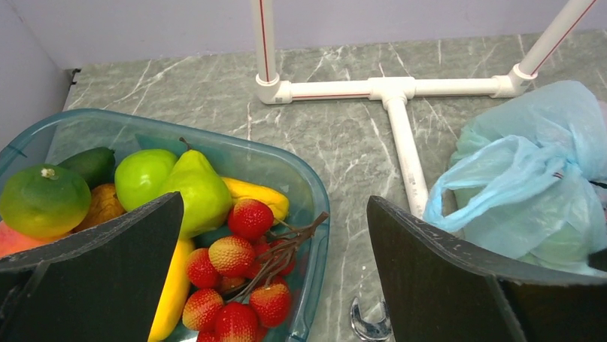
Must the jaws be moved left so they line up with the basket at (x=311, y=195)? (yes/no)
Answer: no
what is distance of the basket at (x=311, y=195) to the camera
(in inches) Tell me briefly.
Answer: The camera is 12.9 inches from the basket at (x=311, y=195).
